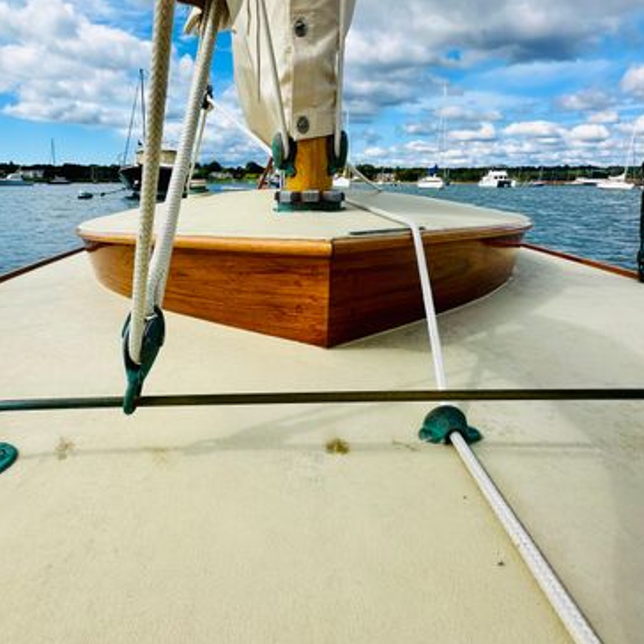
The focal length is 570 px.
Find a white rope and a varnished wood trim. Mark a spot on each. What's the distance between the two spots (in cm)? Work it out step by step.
White rope: pixel (184, 145), depth ≈ 67.3 cm
Varnished wood trim: pixel (312, 243), depth ≈ 101.6 cm
Offset in the image plane ≈ 18.9 cm
Depth offset = 101.6 − 67.3 = 34.3 cm
Total distance = √(offset in the image plane² + depth offset²) = √(18.9² + 34.3²) = 39.2 cm
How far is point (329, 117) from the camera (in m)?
1.341
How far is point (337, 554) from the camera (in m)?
0.639
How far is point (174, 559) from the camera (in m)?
0.634
